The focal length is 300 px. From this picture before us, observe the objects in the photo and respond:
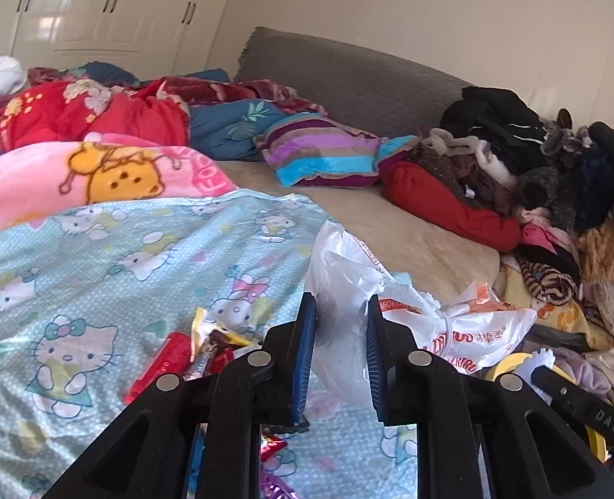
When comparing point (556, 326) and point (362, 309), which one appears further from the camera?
point (556, 326)

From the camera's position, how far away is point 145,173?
46.6 cm

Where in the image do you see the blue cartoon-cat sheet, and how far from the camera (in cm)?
(117, 263), 34.4 cm

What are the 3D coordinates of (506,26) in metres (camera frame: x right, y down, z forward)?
(1.134, -1.297, 1.076)

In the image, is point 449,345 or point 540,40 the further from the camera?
point 540,40

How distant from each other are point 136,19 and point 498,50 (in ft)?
8.830

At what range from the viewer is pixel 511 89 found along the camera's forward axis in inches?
47.78

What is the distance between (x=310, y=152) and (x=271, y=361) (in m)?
0.737

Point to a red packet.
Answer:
(161, 364)

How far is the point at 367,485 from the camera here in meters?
0.197

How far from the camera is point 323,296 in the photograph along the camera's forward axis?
12.5 centimetres

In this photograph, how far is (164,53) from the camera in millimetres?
2047

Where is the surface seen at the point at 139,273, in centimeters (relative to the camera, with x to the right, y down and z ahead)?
(-20.8, 3.2, 32.9)

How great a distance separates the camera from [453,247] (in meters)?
0.753

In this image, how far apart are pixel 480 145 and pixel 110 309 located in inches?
44.43

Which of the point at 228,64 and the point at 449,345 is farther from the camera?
the point at 228,64

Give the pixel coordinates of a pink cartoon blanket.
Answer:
(68,179)

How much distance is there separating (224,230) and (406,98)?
1372 millimetres

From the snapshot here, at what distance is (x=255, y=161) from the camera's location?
35.69 inches

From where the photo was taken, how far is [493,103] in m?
0.941
